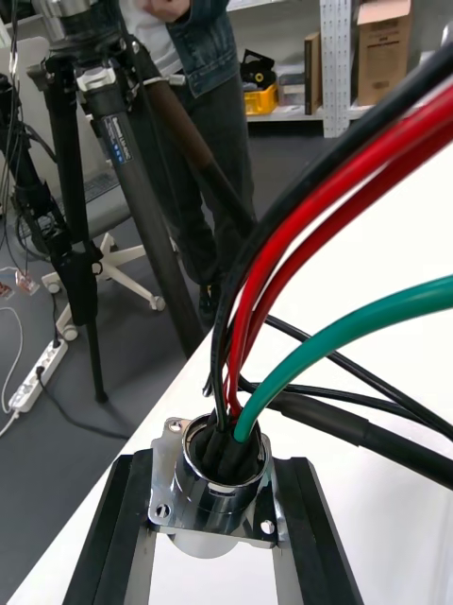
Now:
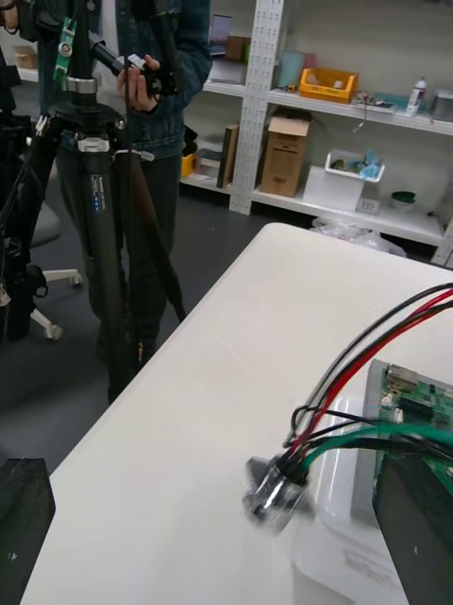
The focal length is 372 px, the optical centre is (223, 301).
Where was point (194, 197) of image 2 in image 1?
[283, 133]
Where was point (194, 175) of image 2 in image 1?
[279, 108]
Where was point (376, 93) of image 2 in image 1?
out of view
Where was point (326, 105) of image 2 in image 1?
out of view
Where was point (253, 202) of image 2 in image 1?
[351, 121]
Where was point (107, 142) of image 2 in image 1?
[110, 70]
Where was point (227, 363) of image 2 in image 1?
[306, 325]
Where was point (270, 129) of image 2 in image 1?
[359, 22]
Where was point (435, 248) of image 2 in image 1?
out of view
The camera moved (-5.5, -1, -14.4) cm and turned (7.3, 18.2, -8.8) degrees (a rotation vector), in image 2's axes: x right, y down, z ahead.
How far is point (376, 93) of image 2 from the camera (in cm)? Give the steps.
Match in image 1: out of view, so can't triangulate
Estimated depth ≈ 241.5 cm
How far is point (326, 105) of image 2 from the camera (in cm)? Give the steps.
Match in image 1: out of view, so can't triangulate
Estimated depth ≈ 223.0 cm
